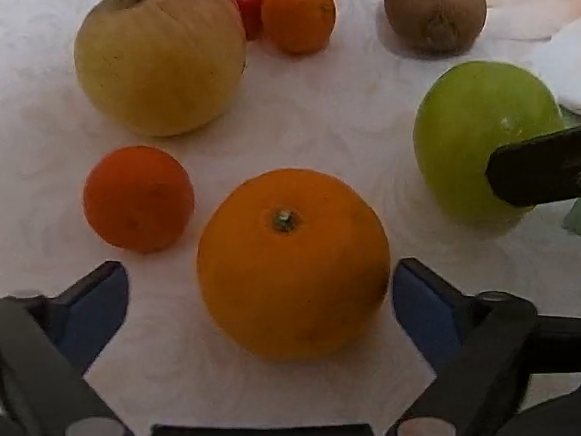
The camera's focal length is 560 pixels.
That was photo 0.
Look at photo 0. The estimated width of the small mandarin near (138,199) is 39 mm.
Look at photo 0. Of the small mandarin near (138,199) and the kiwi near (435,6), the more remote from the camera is the kiwi.
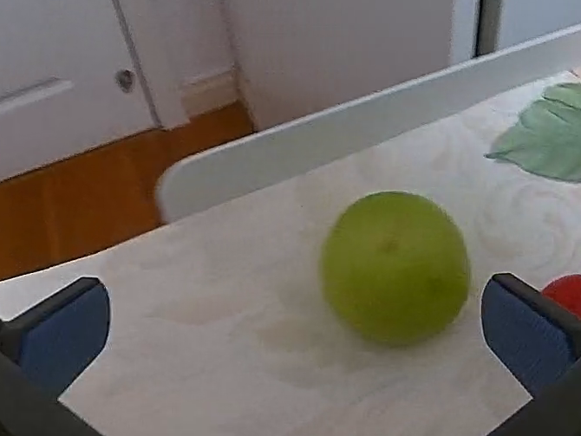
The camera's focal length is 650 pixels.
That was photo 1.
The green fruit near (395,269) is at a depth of 197 mm.
